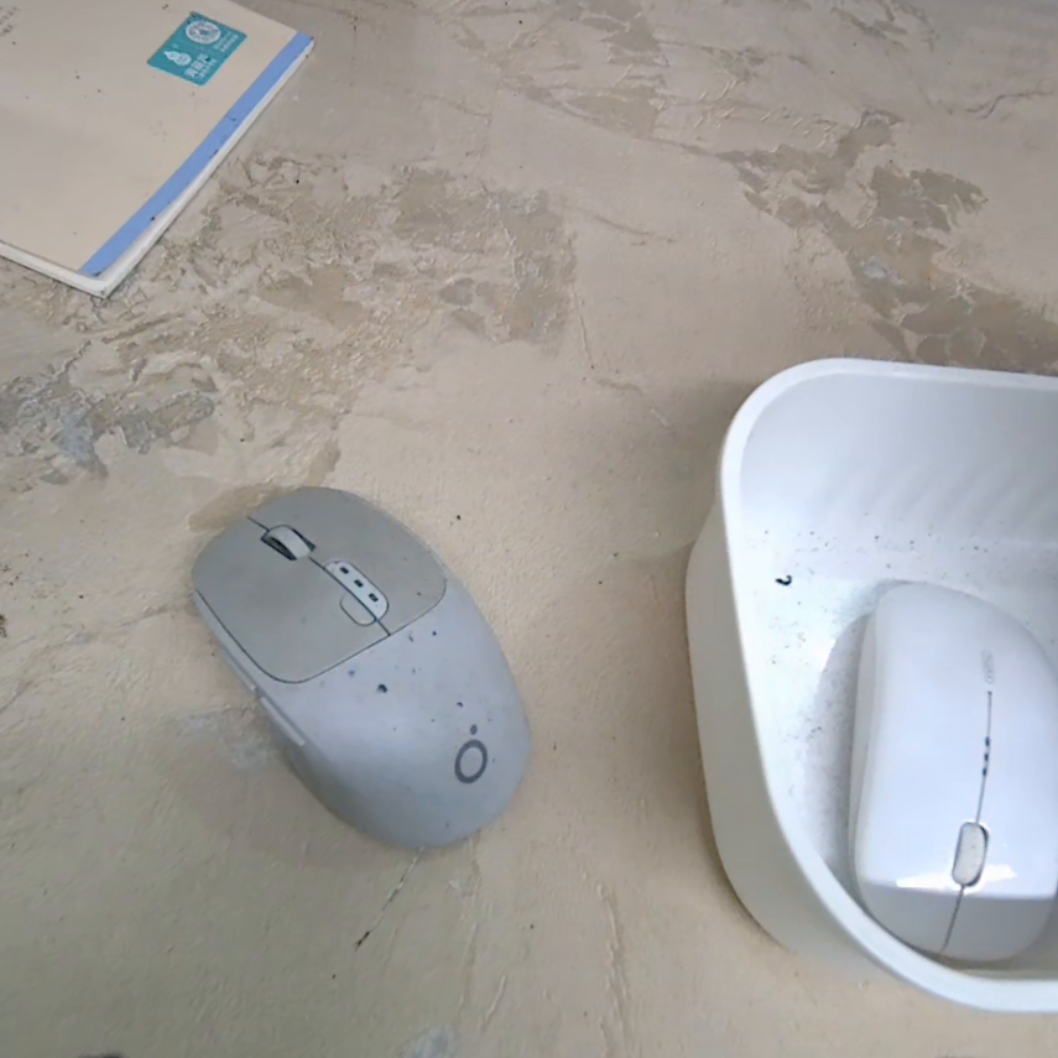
Let's figure out how wide the grey mouse at (349, 630) is. (Unit: metres) Return JSON.
Answer:
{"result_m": 0.059}
How long is the grey mouse at (349, 630) in actual size, in metres? Return JSON.
Answer:
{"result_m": 0.104}
distance from camera to the white storage box, in metres? Return JSON.
Answer:
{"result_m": 0.281}
